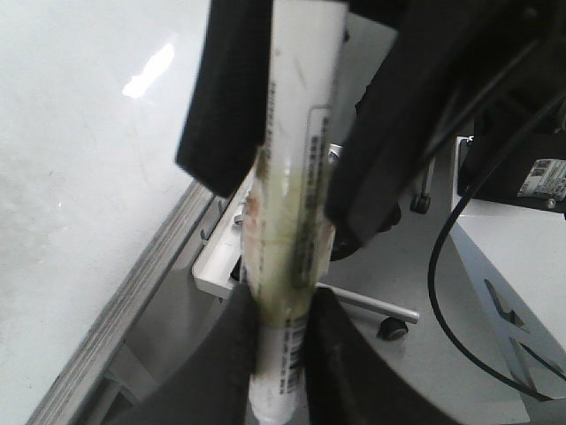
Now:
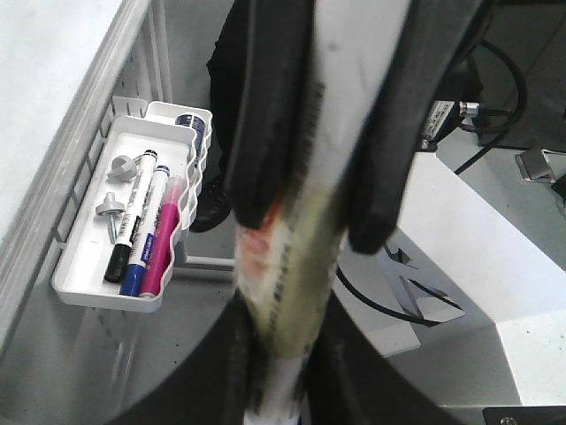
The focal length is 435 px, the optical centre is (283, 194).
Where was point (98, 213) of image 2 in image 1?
[235, 222]
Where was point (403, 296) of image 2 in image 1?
[513, 360]
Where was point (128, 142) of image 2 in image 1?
hidden
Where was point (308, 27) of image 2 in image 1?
moved
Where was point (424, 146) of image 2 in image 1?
[550, 205]
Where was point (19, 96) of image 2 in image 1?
hidden
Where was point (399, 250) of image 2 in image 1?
[511, 311]
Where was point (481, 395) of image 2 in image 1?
out of view
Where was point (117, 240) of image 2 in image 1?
hidden
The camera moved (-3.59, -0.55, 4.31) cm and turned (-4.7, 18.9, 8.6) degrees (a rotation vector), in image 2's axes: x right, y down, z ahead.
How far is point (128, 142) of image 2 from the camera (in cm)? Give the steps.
Match in image 1: hidden, so can't triangulate
Depth by eye ≈ 46.6 cm
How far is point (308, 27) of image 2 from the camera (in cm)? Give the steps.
Match in image 1: it moved, so can't triangulate
Depth by eye ≈ 7.4 cm
